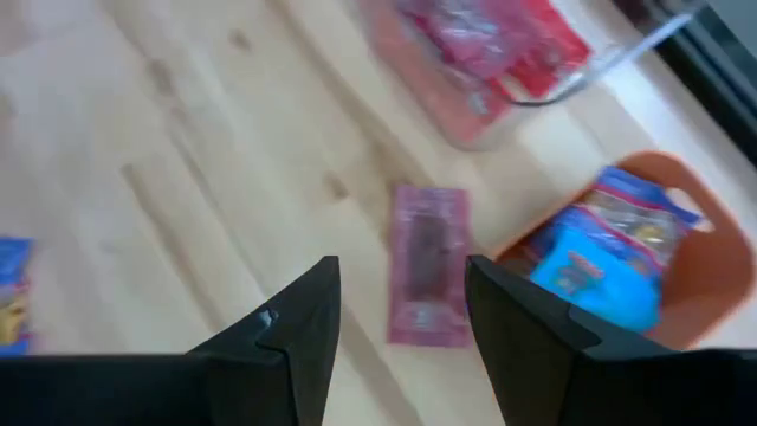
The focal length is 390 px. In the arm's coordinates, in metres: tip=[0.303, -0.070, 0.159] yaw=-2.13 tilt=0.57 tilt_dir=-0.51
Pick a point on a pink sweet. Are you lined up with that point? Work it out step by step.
Pink sweet: at (428, 278)
Going straight down, the gripper lands at: (400, 286)
Gap right in the image ≈ 0.021 m
Gap up in the image ≈ 0.005 m
Image right, in the arm's axes = (cos(yaw), sin(yaw)) = (cos(-2.13), sin(-2.13)) = (-0.531, -0.848)
Image up, in the arm's axes = (-sin(yaw), cos(yaw)) = (0.848, -0.531)
Move = gap right × image right + gap up × image up = 0.021 × (-0.531, -0.848) + 0.005 × (0.848, -0.531) = (-0.007, -0.020) m
Target = tip + move = (0.303, -0.070) + (-0.007, -0.020) = (0.296, -0.090) m
Distance to move = √((-0.007)² + (-0.020)²) = 0.021 m
Lined up (within 0.02 m)? 0.021 ≥ 0.02, so no
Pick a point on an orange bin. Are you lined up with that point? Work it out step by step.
Orange bin: at (667, 285)
Going straight down, the gripper lands at: (400, 286)
Gap right in the image ≈ 0.183 m
Gap up in the image ≈ -0.001 m
Image right, in the arm's axes = (cos(yaw), sin(yaw)) = (cos(-2.13), sin(-2.13)) = (-0.531, -0.848)
Image up, in the arm's axes = (-sin(yaw), cos(yaw)) = (0.848, -0.531)
Move = gap right × image right + gap up × image up = 0.183 × (-0.531, -0.848) + (-0.001) × (0.848, -0.531) = (-0.098, -0.155) m
Target = tip + move = (0.303, -0.070) + (-0.098, -0.155) = (0.205, -0.225) m
Distance to move = √((-0.098)² + (-0.155)²) = 0.183 m
Lined up (within 0.02 m)? 0.183 ≥ 0.02, so no
